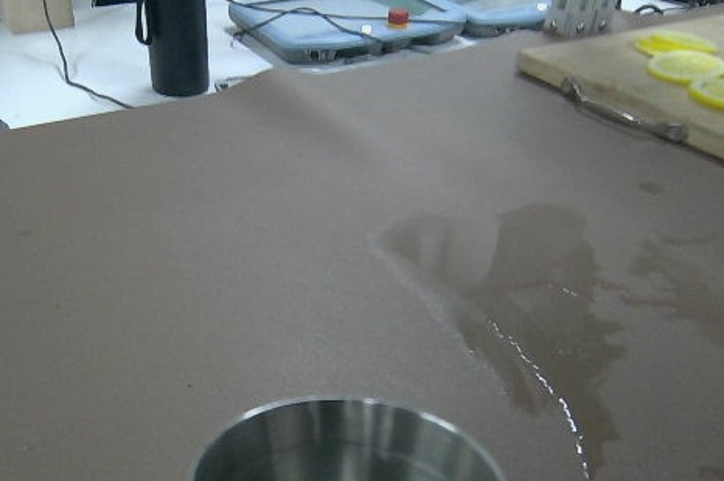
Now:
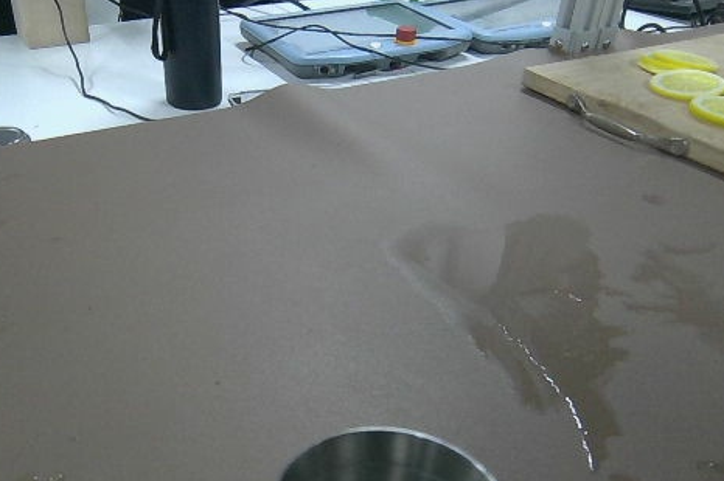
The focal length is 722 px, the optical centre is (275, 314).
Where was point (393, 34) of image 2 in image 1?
[385, 18]
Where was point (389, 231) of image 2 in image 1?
[375, 223]
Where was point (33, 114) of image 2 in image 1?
[13, 102]
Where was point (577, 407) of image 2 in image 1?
[571, 409]
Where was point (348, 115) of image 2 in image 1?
[335, 101]
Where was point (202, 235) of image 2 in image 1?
[179, 227]
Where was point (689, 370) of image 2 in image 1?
[690, 369]
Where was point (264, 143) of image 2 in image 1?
[247, 130]
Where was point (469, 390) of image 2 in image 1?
[457, 392]
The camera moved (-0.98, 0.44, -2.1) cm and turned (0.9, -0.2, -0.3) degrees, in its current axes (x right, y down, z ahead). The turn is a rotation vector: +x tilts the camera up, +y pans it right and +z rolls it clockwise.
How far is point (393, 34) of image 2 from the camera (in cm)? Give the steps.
Match in image 1: (385, 18)
Lens distortion: small
Corrected for the turn = (385, 18) rotated by (-0.9, 0.2, 0.3) degrees = (388, 32)
Shift in x = 388 - 393 = -5 px, too small to triangulate
Depth ≈ 105.8 cm
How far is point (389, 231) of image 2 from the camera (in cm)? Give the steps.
Match in image 1: (375, 223)
Lens distortion: small
Corrected for the turn = (375, 223) rotated by (-0.9, 0.2, 0.3) degrees = (378, 235)
Shift in x = 378 - 389 = -11 px
Pixels from centre = 378 - 275 = 103 px
Depth = (focal length * move right - pixels from centre * move ahead) / shift = (722 * (-0.98) - 103 * (-2.1)) / (-11) = (-707.56 - (-216.3)) / (-11) = -491.26 / (-11) = 44.7 cm
